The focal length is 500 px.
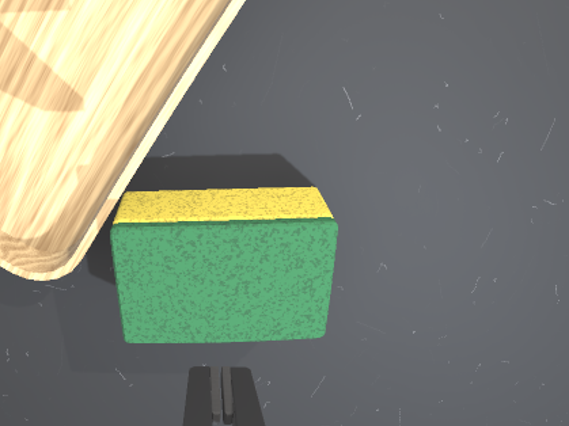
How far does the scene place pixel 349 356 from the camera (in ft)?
0.898

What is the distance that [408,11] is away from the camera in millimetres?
198

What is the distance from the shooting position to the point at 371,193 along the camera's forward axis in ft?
0.759

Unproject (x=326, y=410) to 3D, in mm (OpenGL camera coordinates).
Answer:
(30, -121, -291)

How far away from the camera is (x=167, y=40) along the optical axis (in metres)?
0.185

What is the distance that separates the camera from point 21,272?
196 millimetres

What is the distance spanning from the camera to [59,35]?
176 millimetres

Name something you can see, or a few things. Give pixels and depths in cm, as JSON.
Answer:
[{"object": "sponge", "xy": [223, 265], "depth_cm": 19.1}, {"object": "tray", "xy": [14, 37], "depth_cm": 17.2}]

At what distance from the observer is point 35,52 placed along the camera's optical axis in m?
0.176

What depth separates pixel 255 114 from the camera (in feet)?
0.679
